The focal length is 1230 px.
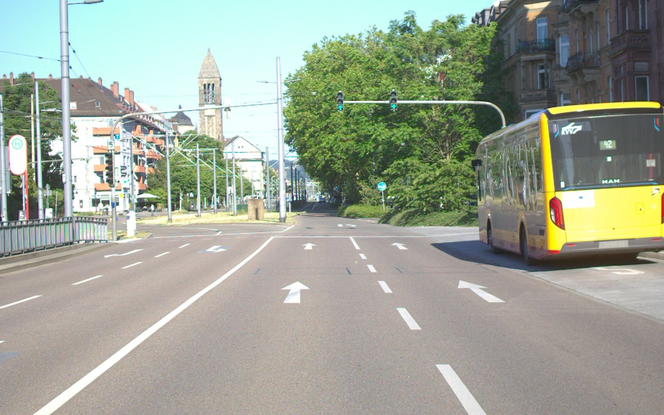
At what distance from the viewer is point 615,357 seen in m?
11.7

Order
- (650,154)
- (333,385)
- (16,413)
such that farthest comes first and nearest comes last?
(650,154)
(333,385)
(16,413)

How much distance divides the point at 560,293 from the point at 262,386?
10321 mm

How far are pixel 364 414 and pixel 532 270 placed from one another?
17835mm

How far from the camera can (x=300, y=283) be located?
74.0ft

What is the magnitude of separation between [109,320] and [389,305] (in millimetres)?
3998

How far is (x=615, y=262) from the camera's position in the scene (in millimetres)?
26099

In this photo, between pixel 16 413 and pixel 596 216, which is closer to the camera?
pixel 16 413

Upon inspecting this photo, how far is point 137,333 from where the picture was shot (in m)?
14.1

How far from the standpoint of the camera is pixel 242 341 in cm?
1318

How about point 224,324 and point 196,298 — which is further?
point 196,298

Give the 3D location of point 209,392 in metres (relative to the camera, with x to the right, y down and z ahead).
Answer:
(-0.97, 1.45, 9.76)

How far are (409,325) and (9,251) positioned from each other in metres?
20.3

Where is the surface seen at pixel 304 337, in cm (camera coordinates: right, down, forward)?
(-30, 141, 1352)

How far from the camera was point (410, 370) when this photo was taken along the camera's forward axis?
10.7 m

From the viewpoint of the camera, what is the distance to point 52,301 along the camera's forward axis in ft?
66.3

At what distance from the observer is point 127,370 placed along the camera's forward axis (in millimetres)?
10975

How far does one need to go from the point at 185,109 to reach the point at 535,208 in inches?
1098

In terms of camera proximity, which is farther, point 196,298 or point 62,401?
point 196,298

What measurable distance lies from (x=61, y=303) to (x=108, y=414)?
36.7 feet

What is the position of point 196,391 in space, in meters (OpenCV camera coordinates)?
(-1.07, 1.44, 9.75)

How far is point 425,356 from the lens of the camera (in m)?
11.7

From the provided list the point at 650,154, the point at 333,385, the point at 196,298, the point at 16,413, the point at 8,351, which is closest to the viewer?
the point at 16,413
